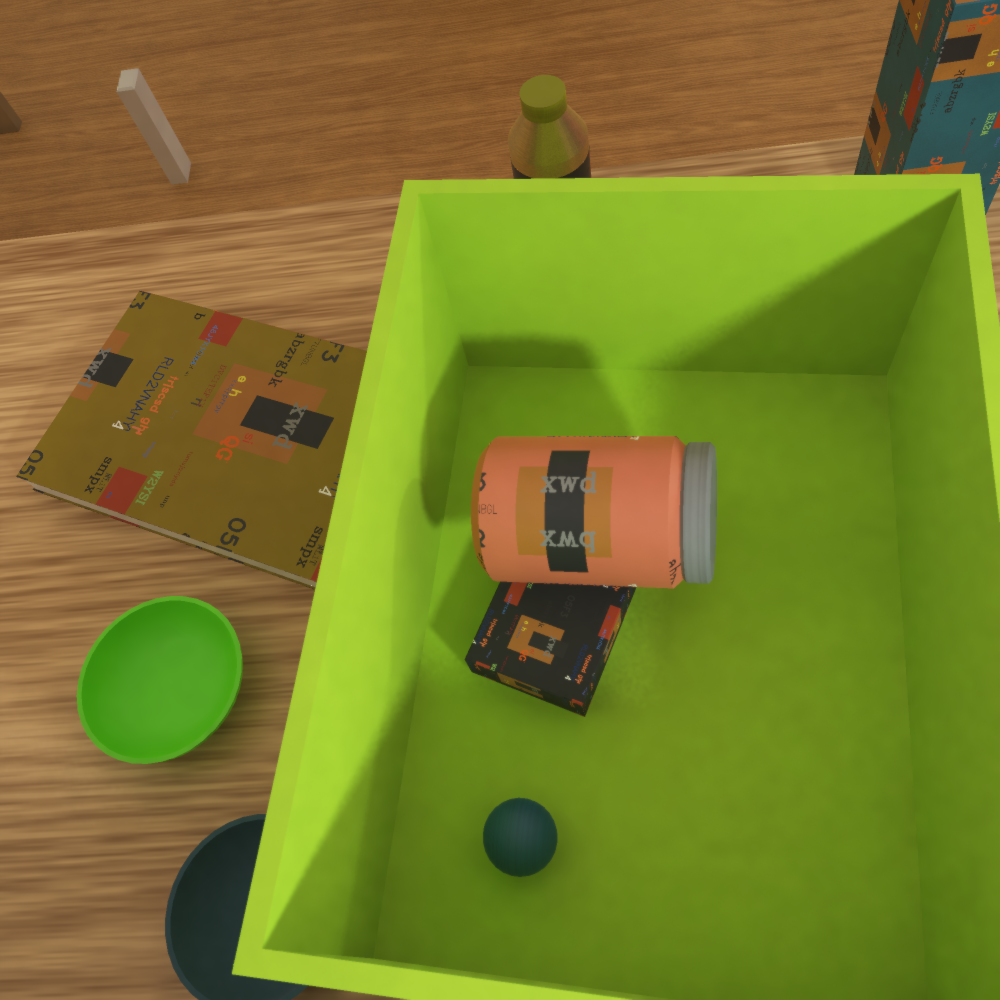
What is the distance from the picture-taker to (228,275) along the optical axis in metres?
0.749

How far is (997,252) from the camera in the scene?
2.171 ft

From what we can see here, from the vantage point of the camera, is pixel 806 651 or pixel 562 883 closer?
pixel 562 883

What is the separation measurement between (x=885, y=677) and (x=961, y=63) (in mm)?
347

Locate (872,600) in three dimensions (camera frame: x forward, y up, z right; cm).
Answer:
(56.2, -5.9, 21.9)

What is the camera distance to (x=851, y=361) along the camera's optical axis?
24.33 inches

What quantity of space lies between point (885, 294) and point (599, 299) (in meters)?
0.167

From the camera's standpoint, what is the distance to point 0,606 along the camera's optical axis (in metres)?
0.644

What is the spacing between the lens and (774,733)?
1.757ft

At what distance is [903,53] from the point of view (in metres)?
0.583

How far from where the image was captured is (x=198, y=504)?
0.633 m

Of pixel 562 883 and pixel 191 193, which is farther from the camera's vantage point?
pixel 191 193

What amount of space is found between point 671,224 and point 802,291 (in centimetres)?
9.6

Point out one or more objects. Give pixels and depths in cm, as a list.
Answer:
- box (550, 639): 55.0 cm
- bowl (159, 680): 59.9 cm

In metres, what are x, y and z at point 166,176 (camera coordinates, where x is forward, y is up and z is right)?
(1.978, 0.668, -0.689)

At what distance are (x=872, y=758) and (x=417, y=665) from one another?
0.262m

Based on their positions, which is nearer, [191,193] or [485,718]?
[485,718]

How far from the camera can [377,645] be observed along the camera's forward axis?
493 mm
